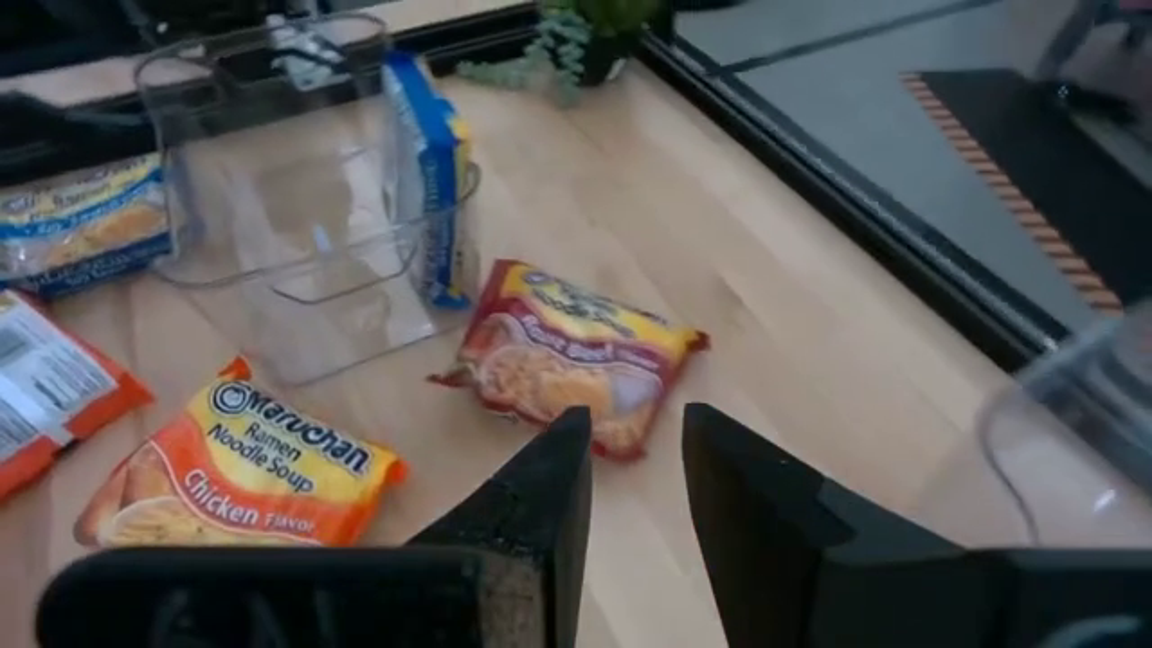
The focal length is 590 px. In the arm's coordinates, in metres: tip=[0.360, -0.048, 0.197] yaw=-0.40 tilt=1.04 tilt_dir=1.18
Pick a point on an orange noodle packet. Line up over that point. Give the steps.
Orange noodle packet: at (69, 389)
Going straight down, the gripper lands at: (609, 646)
Error right in the image ~ -0.299 m
Error up in the image ~ 0.120 m
Image right, in the arm's axes = (cos(yaw), sin(yaw)) = (cos(-0.40), sin(-0.40)) = (0.921, -0.389)
Image up, in the arm's axes = (-sin(yaw), cos(yaw)) = (0.389, 0.921)
Move = error right * image right + error up * image up = -0.299 * (0.921, -0.389) + 0.120 * (0.389, 0.921) = (-0.229, 0.227) m
New position = tip + move = (0.360, -0.048) + (-0.229, 0.227) = (0.131, 0.179) m
Distance to move = sqrt((-0.229)**2 + 0.227**2) = 0.322 m
Lined up already (within 0.02 m)? 0.322 >= 0.02, so no
